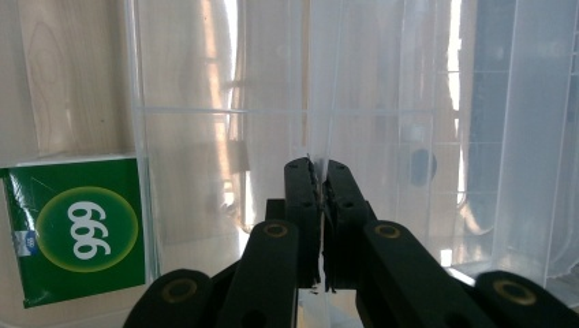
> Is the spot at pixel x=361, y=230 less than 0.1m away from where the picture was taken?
yes
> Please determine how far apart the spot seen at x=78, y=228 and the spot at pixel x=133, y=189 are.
about 0.038m
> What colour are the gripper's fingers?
Black
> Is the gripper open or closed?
Closed
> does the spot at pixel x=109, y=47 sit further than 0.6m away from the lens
no
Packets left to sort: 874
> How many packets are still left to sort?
There are 874 packets left to sort.
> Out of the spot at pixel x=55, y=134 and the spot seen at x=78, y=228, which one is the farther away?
the spot at pixel x=55, y=134
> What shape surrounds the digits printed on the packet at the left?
The digits sit inside an oval.
